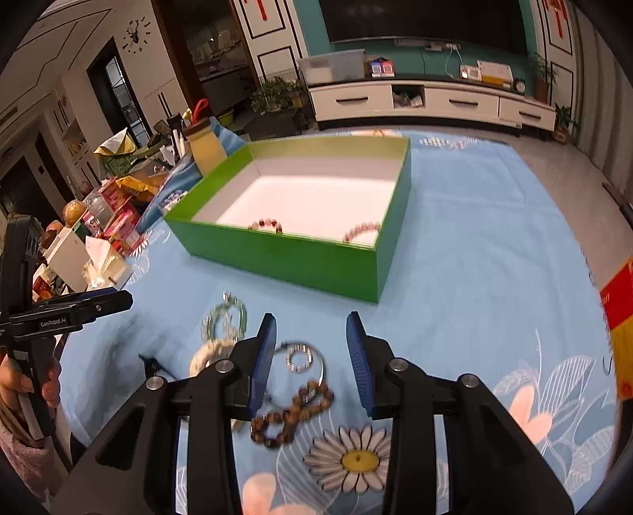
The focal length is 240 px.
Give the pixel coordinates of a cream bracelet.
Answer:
(208, 351)

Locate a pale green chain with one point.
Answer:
(224, 317)

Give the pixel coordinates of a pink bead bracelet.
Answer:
(361, 229)

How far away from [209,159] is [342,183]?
0.292 m

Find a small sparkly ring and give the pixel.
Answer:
(300,357)

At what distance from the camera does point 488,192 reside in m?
0.274

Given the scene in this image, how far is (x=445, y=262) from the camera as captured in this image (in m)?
0.222

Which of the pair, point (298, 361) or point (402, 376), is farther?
point (298, 361)

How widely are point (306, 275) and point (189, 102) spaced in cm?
277.0

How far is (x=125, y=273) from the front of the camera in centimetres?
31.8

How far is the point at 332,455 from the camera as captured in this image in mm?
132

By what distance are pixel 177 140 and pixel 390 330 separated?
1.870ft

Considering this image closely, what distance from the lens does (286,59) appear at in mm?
1536

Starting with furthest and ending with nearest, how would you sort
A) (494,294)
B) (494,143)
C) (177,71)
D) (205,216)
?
(177,71) > (494,143) > (205,216) > (494,294)

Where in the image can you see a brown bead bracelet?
(293,412)

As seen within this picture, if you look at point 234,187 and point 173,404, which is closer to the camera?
point 173,404

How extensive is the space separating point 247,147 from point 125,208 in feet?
1.120

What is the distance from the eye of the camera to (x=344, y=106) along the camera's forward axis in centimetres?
153.7

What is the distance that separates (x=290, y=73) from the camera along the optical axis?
163.0 centimetres

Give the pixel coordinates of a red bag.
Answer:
(617, 317)

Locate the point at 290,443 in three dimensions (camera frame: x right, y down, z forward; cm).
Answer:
(-1.7, 13.8, 14.3)

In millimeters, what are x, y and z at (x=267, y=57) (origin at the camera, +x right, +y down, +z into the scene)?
(-392, -1709, 1537)

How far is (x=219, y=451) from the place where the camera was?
42mm
